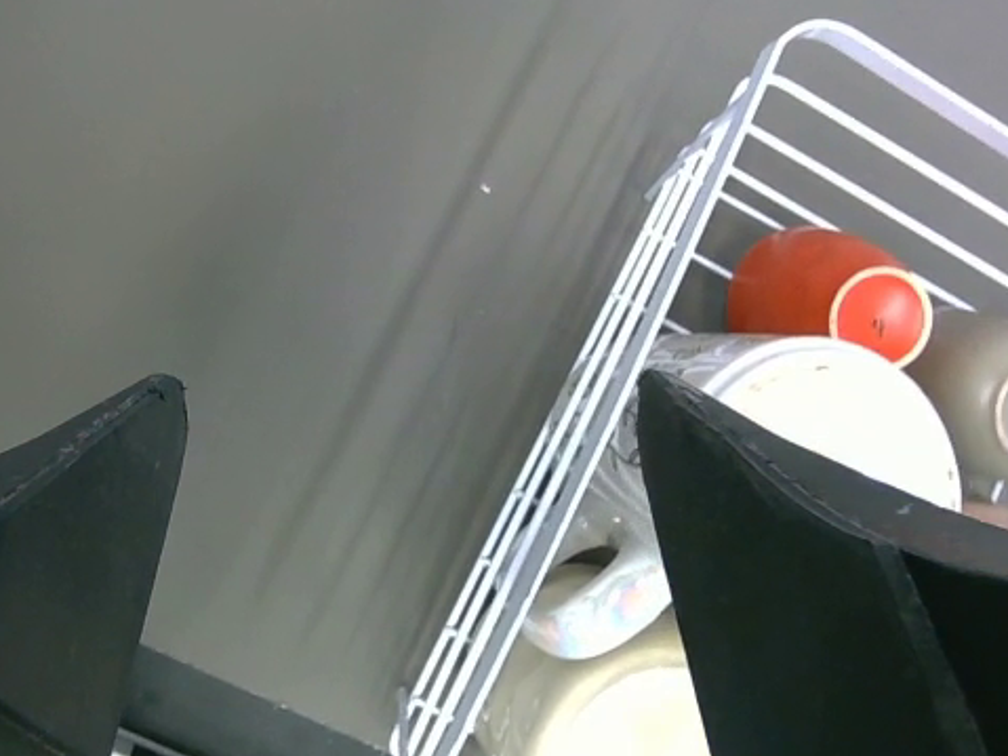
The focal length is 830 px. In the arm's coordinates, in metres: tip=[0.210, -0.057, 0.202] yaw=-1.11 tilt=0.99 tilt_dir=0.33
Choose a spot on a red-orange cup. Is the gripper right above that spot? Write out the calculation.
Red-orange cup: at (809, 281)
Where the gripper would land: (326, 385)
Error right in the picture: about 0.173 m
Error up in the picture: about 0.037 m
Picture right, in the arm's axes = (cos(yaw), sin(yaw)) = (cos(-1.11), sin(-1.11)) = (0.445, -0.896)
Picture up, in the arm's axes = (-sin(yaw), cos(yaw)) = (0.896, 0.445)
Move = error right * picture right + error up * picture up = 0.173 * (0.445, -0.896) + 0.037 * (0.896, 0.445) = (0.110, -0.139) m
Target = tip + move = (0.210, -0.057) + (0.110, -0.139) = (0.320, -0.196) m
Length of the move = sqrt(0.110^2 + (-0.139)^2) = 0.177 m
Lined up (within 0.02 m)? 0.177 >= 0.02, so no
